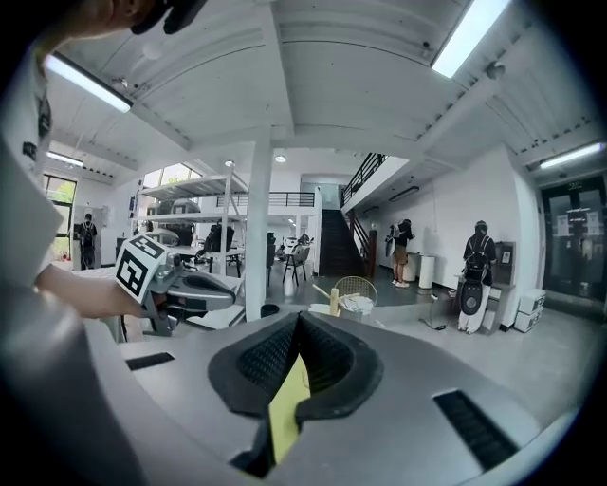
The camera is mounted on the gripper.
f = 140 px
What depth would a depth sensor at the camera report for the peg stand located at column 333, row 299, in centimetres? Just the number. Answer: 41
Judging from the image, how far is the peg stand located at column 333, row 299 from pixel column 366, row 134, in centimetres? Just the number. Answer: 242
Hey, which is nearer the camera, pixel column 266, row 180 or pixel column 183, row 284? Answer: pixel column 183, row 284
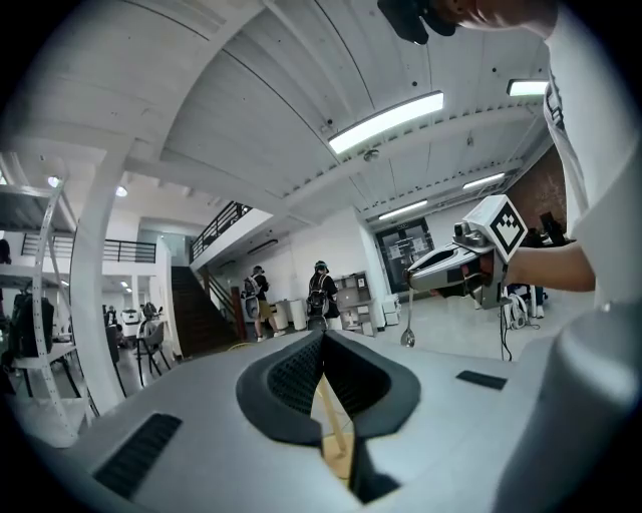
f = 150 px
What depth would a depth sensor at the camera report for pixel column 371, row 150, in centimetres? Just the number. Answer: 152
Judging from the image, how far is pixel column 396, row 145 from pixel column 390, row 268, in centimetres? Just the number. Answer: 427
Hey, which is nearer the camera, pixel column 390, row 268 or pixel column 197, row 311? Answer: pixel column 197, row 311
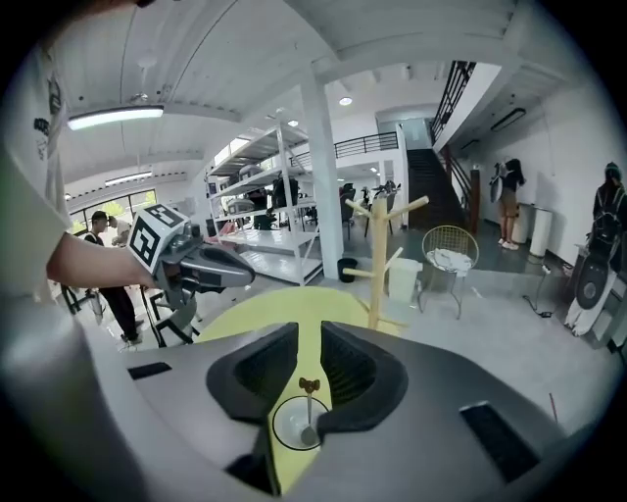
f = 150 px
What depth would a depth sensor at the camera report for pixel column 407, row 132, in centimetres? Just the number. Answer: 516
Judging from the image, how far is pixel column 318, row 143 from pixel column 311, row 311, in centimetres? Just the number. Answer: 176
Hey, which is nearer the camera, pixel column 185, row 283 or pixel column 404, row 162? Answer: pixel column 185, row 283
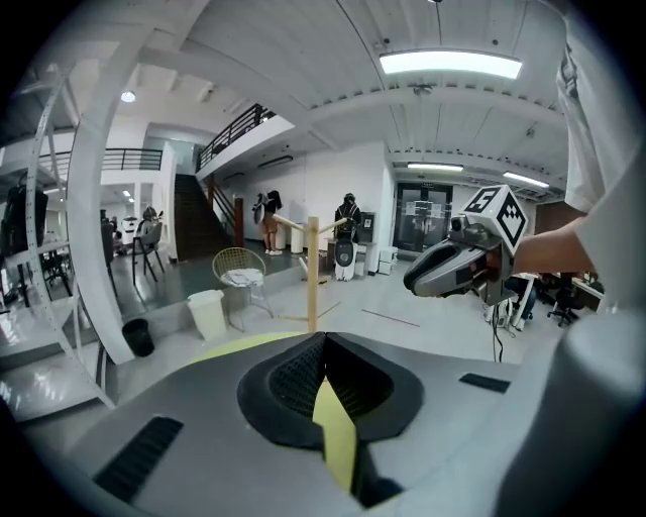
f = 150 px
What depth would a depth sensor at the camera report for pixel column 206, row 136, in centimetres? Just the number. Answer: 474
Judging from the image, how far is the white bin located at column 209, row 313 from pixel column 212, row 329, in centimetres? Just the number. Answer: 18
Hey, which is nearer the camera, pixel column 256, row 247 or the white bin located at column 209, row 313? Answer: white bin located at column 209, row 313
